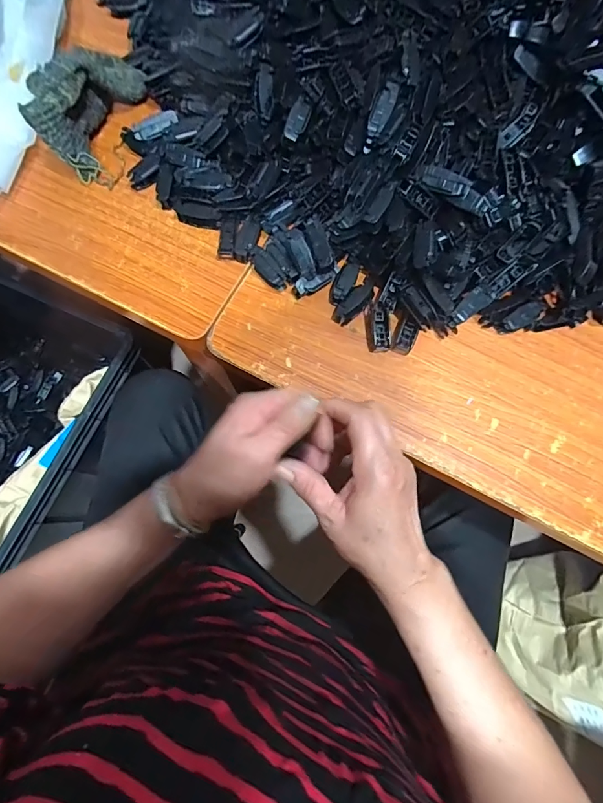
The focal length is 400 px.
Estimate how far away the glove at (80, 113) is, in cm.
41.6
